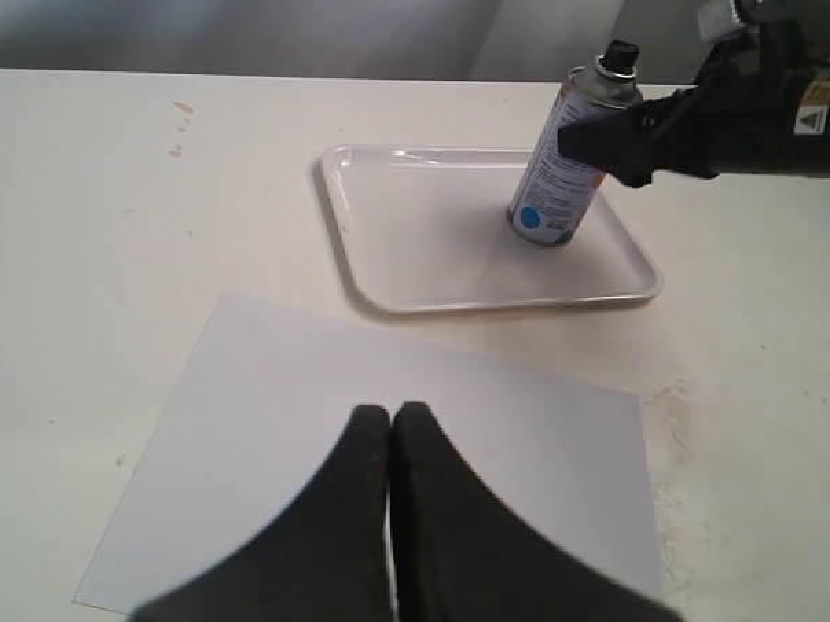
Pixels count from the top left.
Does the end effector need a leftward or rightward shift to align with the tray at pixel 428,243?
right

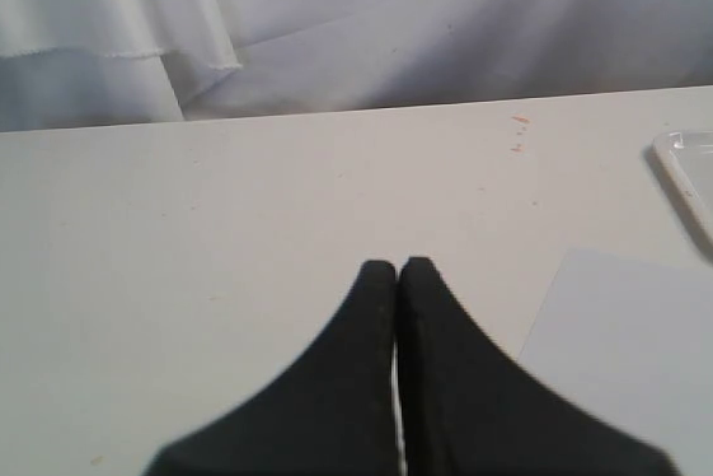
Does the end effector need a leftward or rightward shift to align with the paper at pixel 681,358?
right

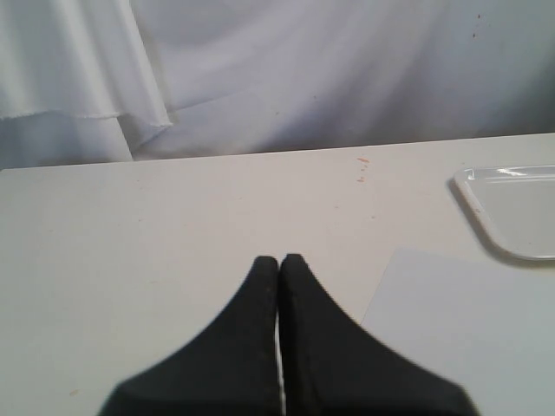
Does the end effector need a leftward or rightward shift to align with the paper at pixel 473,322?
right

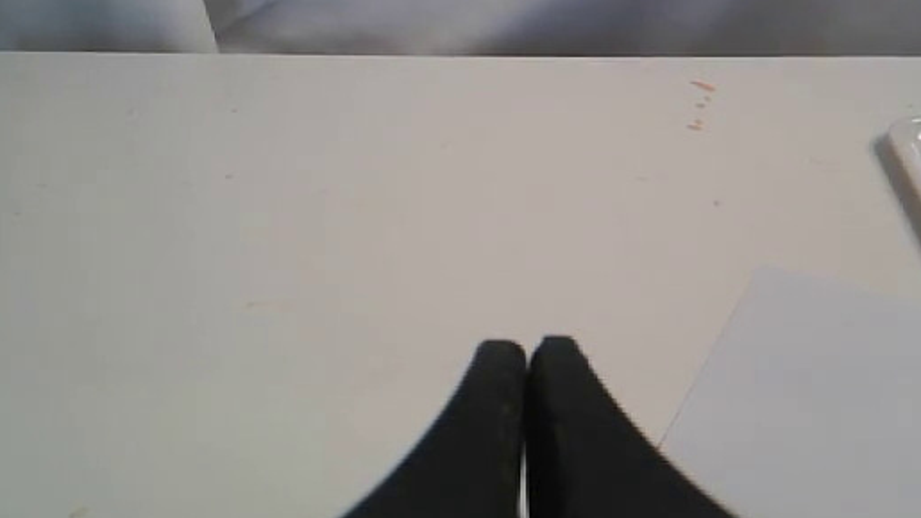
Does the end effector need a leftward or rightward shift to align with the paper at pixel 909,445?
right

